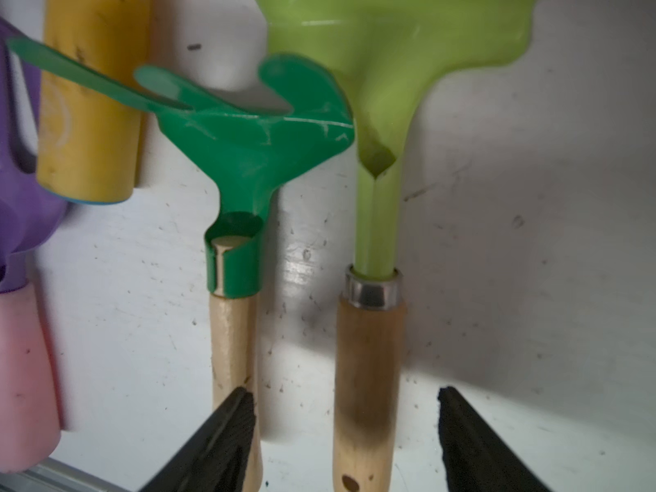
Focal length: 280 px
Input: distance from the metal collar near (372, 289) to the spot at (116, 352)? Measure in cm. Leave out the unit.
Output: 13.9
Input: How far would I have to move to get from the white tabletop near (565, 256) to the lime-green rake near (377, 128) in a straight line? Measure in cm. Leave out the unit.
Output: 7.2
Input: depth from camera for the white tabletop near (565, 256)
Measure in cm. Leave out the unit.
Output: 8.6
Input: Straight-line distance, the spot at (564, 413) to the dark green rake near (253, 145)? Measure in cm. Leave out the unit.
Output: 14.5
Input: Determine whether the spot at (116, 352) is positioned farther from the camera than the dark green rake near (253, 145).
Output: Yes.
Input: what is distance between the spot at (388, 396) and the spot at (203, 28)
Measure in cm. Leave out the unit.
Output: 13.0
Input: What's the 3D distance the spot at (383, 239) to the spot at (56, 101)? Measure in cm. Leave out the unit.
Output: 10.6
